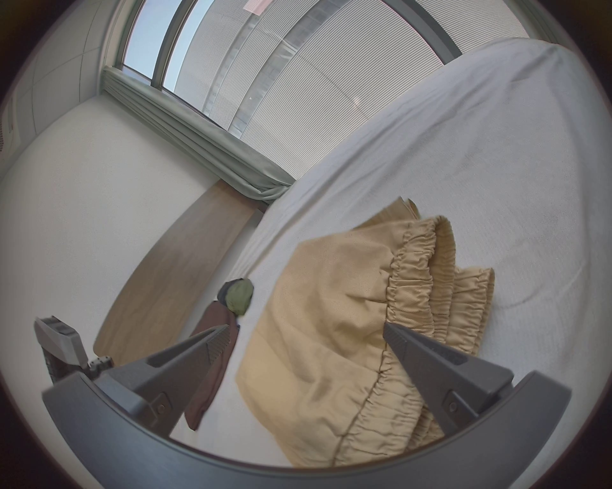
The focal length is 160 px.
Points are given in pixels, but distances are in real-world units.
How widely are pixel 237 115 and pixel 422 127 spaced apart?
1221 mm

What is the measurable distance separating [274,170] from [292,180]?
160 mm

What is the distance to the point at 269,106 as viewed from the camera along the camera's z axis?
87.7 cm

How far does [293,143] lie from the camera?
3.424 feet

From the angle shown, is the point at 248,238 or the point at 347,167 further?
the point at 248,238

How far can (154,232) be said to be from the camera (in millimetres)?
800

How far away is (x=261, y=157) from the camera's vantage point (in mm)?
1093

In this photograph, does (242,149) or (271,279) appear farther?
(242,149)

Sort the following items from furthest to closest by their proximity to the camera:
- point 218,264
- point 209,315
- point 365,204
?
point 218,264
point 209,315
point 365,204

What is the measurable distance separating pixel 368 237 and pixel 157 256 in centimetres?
108.1

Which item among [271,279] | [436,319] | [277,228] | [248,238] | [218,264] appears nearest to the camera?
[436,319]

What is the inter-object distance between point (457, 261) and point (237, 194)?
4.504 ft

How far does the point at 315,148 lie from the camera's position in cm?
103.8

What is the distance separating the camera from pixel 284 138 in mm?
1024

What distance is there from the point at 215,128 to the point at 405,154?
4.135ft

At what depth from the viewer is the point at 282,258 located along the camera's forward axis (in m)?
0.411

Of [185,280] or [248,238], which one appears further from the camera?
[248,238]

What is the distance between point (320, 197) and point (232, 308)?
400 millimetres

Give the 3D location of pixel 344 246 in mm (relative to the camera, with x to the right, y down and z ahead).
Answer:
(41, 1, 174)

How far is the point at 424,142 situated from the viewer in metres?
0.217

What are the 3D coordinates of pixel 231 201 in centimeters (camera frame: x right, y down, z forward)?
(-56.4, -33.4, 118.2)

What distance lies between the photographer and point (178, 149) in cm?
106.6

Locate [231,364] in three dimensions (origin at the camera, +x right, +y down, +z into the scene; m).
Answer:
(-0.159, 0.258, 0.290)
